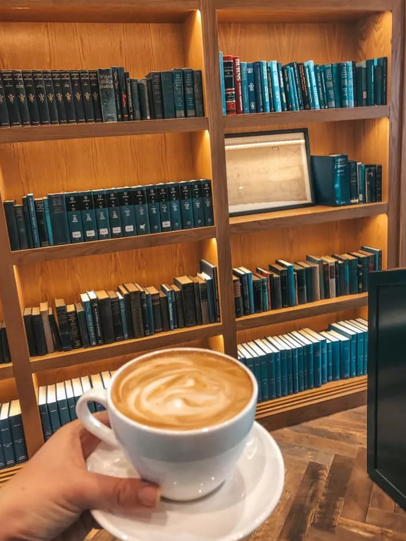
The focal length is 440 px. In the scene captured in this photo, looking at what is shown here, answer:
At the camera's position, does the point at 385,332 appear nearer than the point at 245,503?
No

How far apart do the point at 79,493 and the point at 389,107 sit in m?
2.24

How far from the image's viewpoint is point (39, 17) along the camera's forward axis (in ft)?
5.97

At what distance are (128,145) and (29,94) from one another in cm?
51

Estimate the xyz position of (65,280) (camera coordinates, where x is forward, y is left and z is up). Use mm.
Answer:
(2149, 672, -49)

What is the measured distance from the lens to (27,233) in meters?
1.82

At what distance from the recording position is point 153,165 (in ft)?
7.09

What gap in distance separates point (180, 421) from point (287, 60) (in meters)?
2.18

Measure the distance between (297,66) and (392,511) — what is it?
198 cm

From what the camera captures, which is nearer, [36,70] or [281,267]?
[36,70]

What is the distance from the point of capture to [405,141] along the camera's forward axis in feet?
7.43

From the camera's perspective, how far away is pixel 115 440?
2.30 ft

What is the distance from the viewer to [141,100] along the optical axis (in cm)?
187

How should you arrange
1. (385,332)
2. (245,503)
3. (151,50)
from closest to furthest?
(245,503), (385,332), (151,50)

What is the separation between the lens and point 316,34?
230 centimetres

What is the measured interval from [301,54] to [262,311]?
1367 mm

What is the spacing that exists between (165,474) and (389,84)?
223 centimetres

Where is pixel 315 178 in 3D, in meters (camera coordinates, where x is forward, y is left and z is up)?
(2.39, -0.61, 0.50)

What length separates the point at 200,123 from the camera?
6.31 ft

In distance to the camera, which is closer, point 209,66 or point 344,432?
point 209,66

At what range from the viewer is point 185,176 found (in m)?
2.23

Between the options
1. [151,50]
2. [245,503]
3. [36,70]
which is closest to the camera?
[245,503]

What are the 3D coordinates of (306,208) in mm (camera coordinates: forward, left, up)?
(2385, -564, 339)
